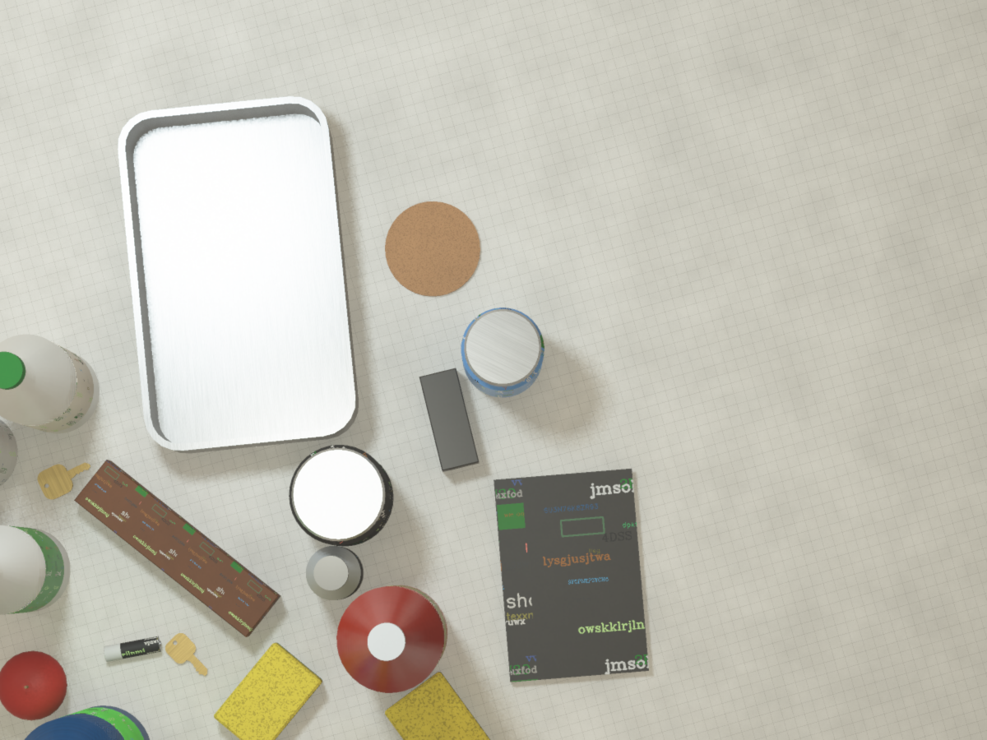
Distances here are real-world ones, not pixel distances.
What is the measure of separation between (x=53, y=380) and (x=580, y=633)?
1.758 ft

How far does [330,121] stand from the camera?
2.78 metres

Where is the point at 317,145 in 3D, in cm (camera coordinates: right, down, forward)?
(-16.0, -20.5, 277.1)

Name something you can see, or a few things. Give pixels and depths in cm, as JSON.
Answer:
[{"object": "sponge", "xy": [268, 696], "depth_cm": 271.3}, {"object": "block", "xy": [449, 419], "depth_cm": 272.6}]

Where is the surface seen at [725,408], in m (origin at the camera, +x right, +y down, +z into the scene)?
(0.210, 0.035, 2.758)

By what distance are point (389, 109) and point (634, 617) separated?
512 millimetres

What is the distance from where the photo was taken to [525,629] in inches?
107.71

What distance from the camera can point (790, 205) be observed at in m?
2.77

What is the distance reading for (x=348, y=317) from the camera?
8.915 ft

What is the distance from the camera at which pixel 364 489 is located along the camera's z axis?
2627 millimetres

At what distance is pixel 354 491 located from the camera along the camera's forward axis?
2627 millimetres

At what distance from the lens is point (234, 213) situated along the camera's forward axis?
2.77 metres

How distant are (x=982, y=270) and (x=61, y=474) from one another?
2.809 feet

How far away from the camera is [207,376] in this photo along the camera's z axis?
275.7 cm

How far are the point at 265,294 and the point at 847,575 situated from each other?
58.5 centimetres
